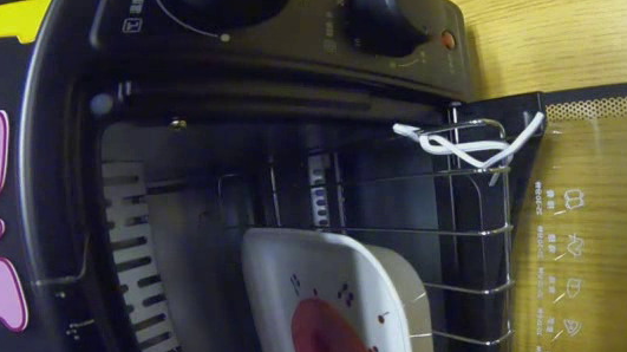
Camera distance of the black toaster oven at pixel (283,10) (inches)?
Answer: 5
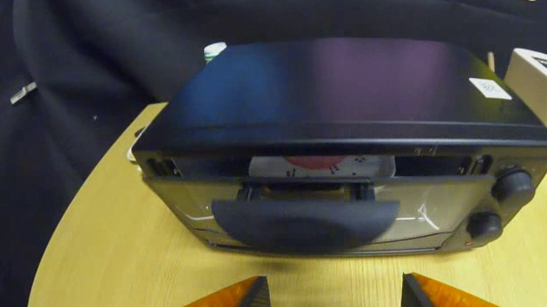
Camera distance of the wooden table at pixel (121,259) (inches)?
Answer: 13
